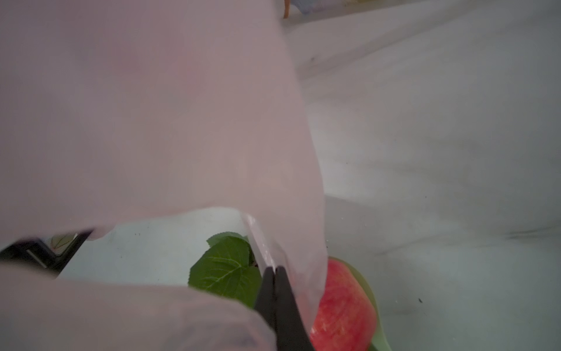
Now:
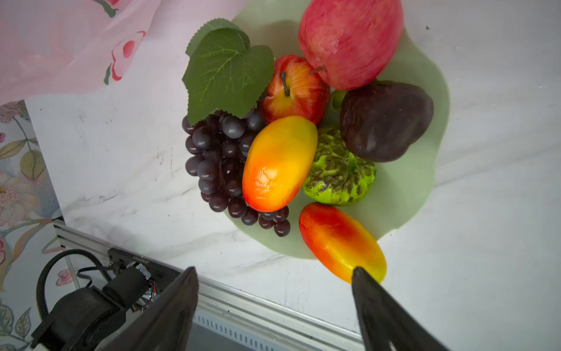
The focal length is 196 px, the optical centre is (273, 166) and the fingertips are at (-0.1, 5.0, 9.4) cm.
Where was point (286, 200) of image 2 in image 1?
out of view
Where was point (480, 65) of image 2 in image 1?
out of view
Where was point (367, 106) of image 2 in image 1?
out of view
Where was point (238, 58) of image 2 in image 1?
[238, 271]
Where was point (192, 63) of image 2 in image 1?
[202, 261]
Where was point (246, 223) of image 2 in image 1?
out of view
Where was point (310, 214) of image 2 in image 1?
out of view
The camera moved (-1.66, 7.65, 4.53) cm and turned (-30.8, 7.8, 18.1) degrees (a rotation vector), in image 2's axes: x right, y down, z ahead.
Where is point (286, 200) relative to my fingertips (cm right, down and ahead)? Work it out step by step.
In image 1: out of view, so can't triangulate
Depth by eye ≈ 15.3 cm
Right of the camera ≈ 1.0 cm
Down from the camera ≈ 2.5 cm
From the fingertips = (right, down, depth) - fingertips = (1.0, 2.5, 15.3) - (-0.1, 5.0, 9.4) = (1.1, -2.5, 5.9) cm
Would the fingertips close on that exact spot? no
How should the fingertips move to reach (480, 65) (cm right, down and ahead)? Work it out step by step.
In image 1: out of view, so can't triangulate
Depth by eye ≈ 16.6 cm
Right of the camera ≈ 17.6 cm
Down from the camera ≈ -8.0 cm
From the fingertips = (right, down, depth) - fingertips = (17.6, -8.0, 16.6) - (-0.1, 5.0, 9.4) = (17.7, -13.0, 7.2) cm
Would the fingertips close on that exact spot? no
